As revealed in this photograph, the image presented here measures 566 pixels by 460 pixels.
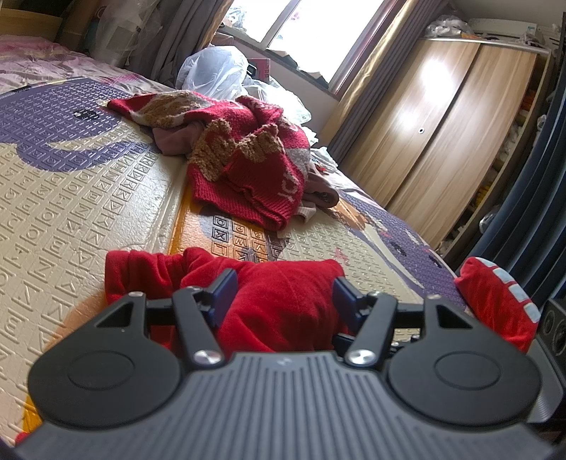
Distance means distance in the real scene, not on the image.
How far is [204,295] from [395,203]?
1.539 meters

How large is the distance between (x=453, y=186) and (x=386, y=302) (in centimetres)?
135.2

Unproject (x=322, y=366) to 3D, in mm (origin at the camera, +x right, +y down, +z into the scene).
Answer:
(10, 37, 58)

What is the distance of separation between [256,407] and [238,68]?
1242 millimetres

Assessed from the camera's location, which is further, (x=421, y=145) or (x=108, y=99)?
(x=421, y=145)

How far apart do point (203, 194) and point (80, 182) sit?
0.152 m

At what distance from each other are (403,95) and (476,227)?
1.188 metres

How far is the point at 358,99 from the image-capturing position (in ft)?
6.136

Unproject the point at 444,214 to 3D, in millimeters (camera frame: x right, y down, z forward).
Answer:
(805, -26, 1148)

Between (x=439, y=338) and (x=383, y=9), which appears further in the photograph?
(x=383, y=9)

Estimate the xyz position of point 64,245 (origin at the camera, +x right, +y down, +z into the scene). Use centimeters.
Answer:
(-16.6, 1.9, 14.7)

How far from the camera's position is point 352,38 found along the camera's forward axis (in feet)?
6.585

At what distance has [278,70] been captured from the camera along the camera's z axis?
5.889 ft

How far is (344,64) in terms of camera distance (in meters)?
2.004

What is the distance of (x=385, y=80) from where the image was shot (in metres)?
1.805

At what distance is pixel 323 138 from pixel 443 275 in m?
1.669

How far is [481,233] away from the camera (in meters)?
0.938

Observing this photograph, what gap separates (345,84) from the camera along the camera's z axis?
1.979 meters

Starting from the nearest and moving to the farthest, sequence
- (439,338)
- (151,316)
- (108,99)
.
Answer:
(439,338), (151,316), (108,99)

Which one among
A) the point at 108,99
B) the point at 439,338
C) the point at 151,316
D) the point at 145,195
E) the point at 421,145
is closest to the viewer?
the point at 439,338

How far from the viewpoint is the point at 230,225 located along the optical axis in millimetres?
314

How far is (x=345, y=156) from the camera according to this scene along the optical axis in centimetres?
206.8

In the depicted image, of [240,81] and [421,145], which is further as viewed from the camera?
[421,145]
